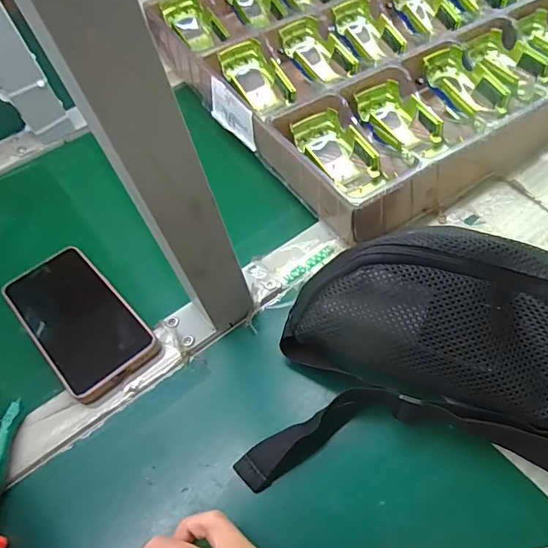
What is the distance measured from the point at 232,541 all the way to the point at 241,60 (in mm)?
500

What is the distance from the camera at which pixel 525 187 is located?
427 millimetres

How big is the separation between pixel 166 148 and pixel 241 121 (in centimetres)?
26.5

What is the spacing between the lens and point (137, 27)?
219 mm

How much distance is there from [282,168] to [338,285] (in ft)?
0.615

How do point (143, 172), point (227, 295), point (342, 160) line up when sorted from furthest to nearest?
point (342, 160) > point (227, 295) > point (143, 172)

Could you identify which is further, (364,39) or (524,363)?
(364,39)

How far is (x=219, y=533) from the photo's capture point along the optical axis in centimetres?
25.9

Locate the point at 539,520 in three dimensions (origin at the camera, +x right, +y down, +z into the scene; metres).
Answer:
(0.173, 0.161, 0.259)

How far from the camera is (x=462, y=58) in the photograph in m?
0.499

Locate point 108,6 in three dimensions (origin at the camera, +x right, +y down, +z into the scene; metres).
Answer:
(-0.064, -0.105, 0.207)

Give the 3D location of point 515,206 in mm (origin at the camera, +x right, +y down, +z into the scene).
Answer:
(231, -63, 415)

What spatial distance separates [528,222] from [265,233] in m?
0.254

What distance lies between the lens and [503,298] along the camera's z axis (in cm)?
28.5

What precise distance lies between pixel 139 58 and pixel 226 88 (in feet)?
0.972

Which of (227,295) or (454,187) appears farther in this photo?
(454,187)

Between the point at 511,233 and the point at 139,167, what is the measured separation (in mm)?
320

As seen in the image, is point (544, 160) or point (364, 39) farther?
point (364, 39)

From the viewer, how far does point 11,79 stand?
1.809 ft

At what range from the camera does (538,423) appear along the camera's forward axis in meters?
0.267

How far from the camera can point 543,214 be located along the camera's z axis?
404mm

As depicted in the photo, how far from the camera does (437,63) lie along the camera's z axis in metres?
0.512

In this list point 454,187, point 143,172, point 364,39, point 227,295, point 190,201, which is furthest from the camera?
point 364,39
